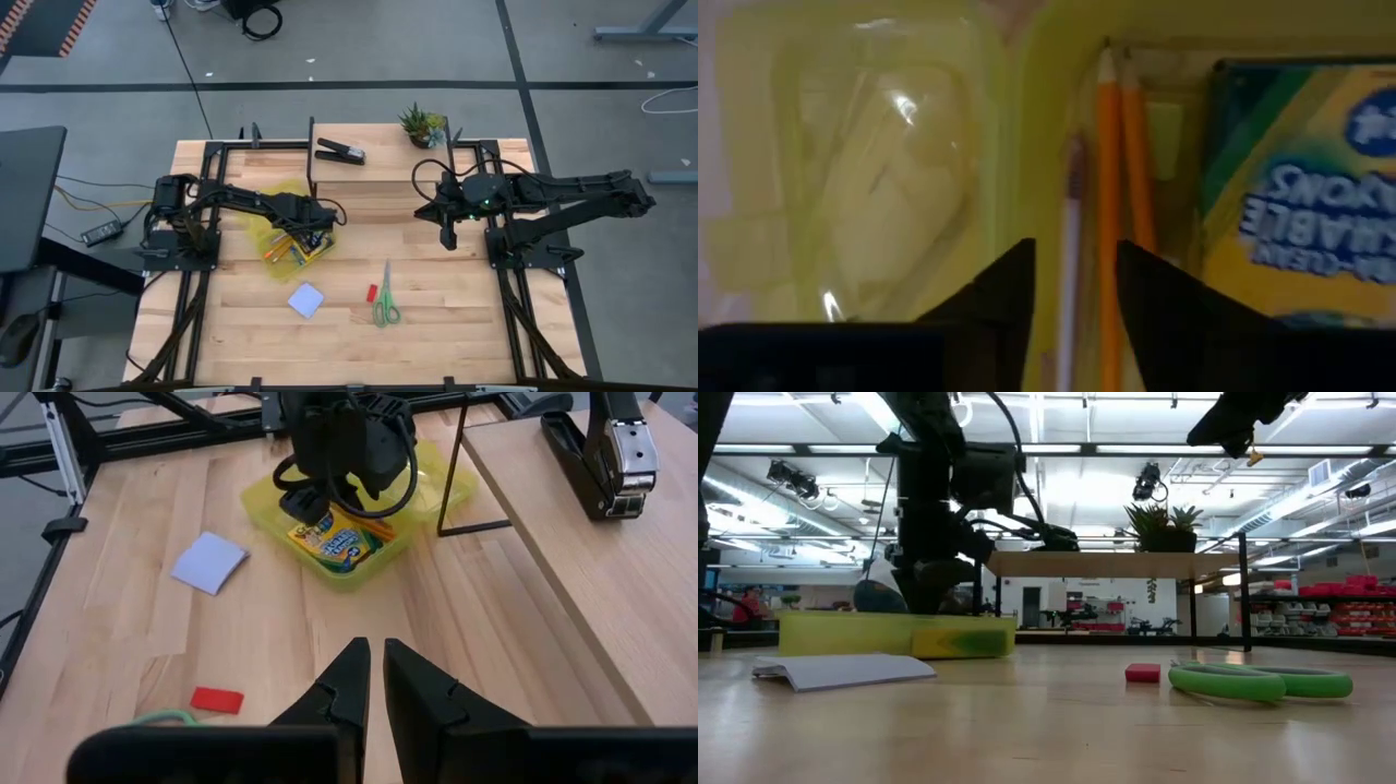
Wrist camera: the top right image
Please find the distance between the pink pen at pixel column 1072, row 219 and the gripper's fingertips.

23 millimeters

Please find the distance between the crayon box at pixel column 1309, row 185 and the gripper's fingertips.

63 millimeters

